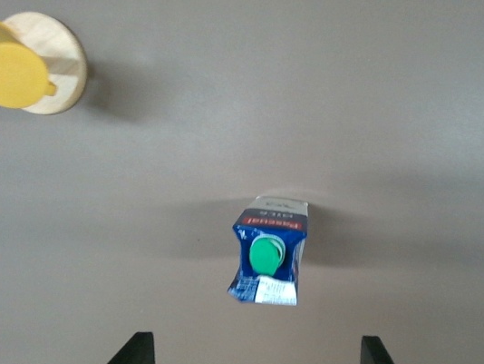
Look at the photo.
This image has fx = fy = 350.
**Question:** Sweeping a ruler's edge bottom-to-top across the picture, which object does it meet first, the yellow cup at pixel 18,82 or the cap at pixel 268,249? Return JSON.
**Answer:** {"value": "the cap"}

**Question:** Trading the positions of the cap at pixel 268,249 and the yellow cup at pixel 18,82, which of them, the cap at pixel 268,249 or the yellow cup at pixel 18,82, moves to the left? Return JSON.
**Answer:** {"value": "the cap"}

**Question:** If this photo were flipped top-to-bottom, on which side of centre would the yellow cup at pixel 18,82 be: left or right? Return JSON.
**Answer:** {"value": "left"}

